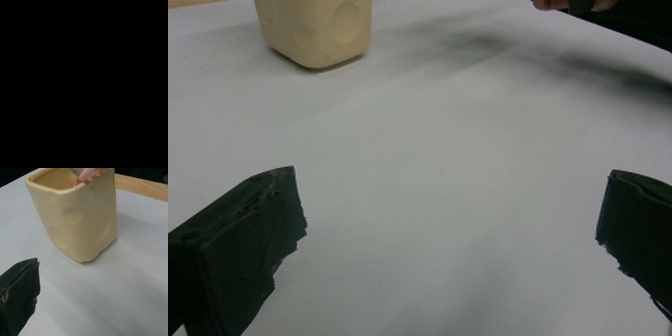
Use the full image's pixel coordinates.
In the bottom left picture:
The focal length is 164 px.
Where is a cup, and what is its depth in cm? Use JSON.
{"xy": [77, 213], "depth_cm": 16.4}
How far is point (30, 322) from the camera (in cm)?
18.7
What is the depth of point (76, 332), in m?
0.172
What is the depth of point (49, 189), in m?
0.154
